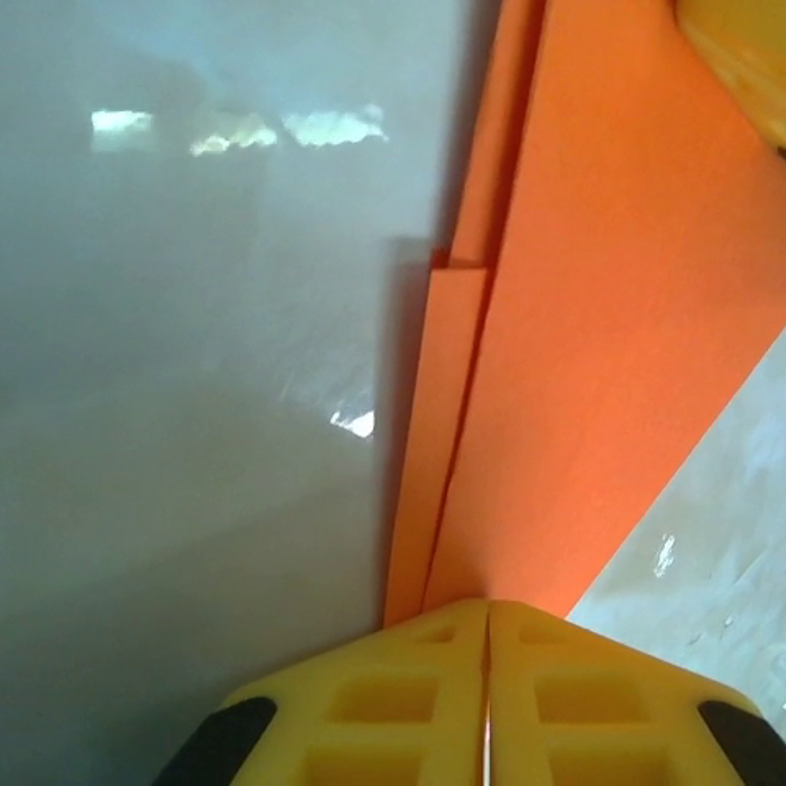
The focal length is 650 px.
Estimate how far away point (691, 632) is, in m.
0.149
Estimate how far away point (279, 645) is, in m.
0.072
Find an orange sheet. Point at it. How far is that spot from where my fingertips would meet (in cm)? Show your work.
Where the fingertips would meet: pixel (486, 633), depth ≈ 9.4 cm
Orange sheet: pixel (664, 244), depth ≈ 9.3 cm
Ahead = object depth − fingertip depth = 9.3 − 9.4 = -0.1 cm
Right of the fingertips ≈ 2.6 cm
Down from the fingertips ≈ -5.7 cm
Straight-line distance = √(ahead² + right² + down²) = √((-0.1)² + 2.6² + (-5.7)²) = 6.3 cm
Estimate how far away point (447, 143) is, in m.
0.065
